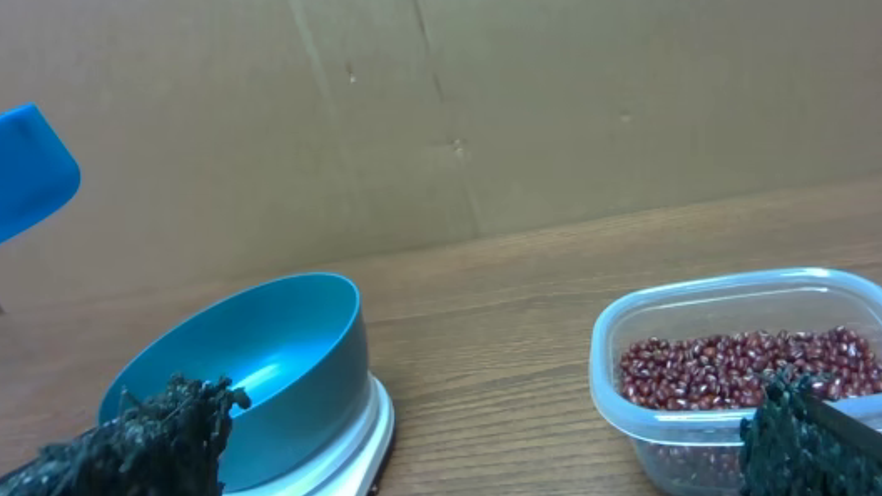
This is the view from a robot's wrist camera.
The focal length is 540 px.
- Is the right half of the image free of the bright blue bowl at <278, 338>?
[A] no [B] yes
- [B]
- Once the photo is flipped left to right, which side of the frame holds the bright blue bowl at <278, 338>, right or left?
[A] left [B] right
- [B]
